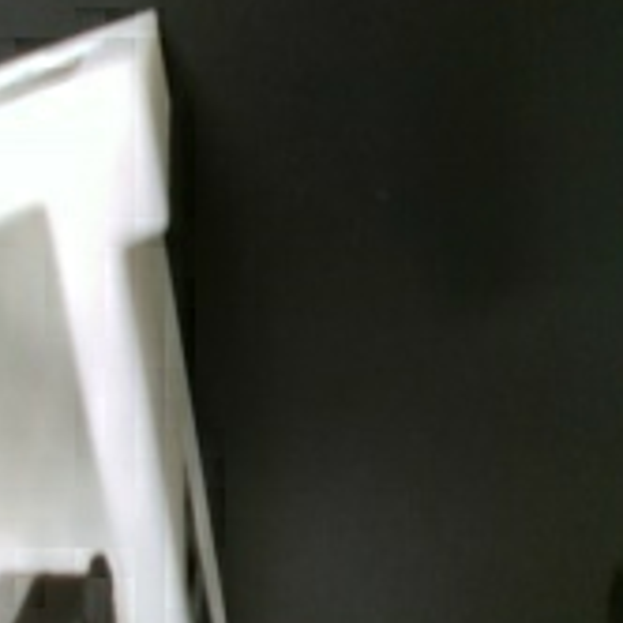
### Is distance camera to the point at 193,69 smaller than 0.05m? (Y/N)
N

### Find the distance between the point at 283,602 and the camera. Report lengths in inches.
4.1in

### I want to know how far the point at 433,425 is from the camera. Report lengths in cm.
10.5cm

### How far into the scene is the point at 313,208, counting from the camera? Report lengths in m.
0.093m

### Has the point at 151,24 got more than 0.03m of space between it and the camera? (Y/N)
Y

